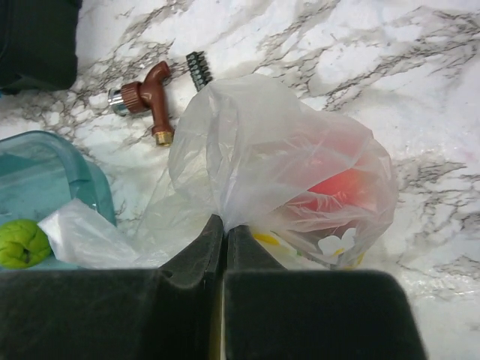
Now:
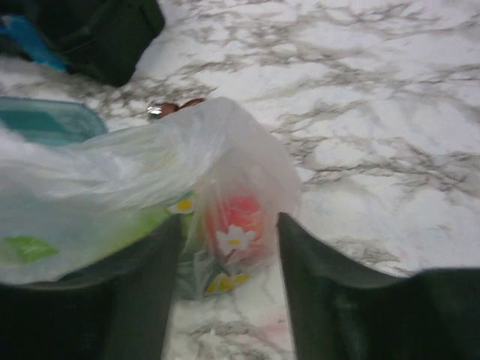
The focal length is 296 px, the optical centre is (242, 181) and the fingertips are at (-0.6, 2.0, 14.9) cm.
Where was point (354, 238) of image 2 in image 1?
[401, 158]
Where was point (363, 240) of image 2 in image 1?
[413, 157]
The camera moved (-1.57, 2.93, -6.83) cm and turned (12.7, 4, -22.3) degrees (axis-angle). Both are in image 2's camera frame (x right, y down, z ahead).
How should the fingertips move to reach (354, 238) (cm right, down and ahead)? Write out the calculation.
Same point in image 1: (401, 158)
Lens distortion: small
Without the rotation = (401, 158) rotated by (-12.7, -4, 22.3) degrees = (364, 280)
Shift in y = 280 - 238 = 42 px
Pixels from centre = 280 - 181 = 99 px
Depth = (focal length * move down - pixels from centre * move ahead) / shift = (296 * 2.93 - 99 * (-6.83)) / 42 = (867.28 - (-676.17)) / 42 = 1543.45 / 42 = 36.7 cm
Right of the camera: about 14.1 cm
Down from the camera: about 7.1 cm
From the fingertips = (right, down, depth) - fingertips = (14.1, 7.1, 36.7) - (-0.6, 2.0, 14.9) = (14.7, 5.1, 21.8) cm
Is that point where the fingertips would close? no
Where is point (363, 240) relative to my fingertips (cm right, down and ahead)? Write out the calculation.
Same point in image 1: (413, 157)
Lens distortion: small
Without the rotation = (413, 157) rotated by (-12.7, -4, 22.3) degrees = (375, 284)
Shift in y = 284 - 240 = 44 px
Pixels from centre = 284 - 181 = 103 px
Depth = (focal length * move down - pixels from centre * move ahead) / shift = (296 * 2.93 - 103 * (-6.83)) / 44 = (867.28 - (-703.49)) / 44 = 1570.77 / 44 = 35.7 cm
Right of the camera: about 14.8 cm
Down from the camera: about 7.2 cm
From the fingertips = (right, down, depth) - fingertips = (14.8, 7.2, 35.7) - (-0.6, 2.0, 14.9) = (15.4, 5.2, 20.8) cm
Is that point where the fingertips would close? no
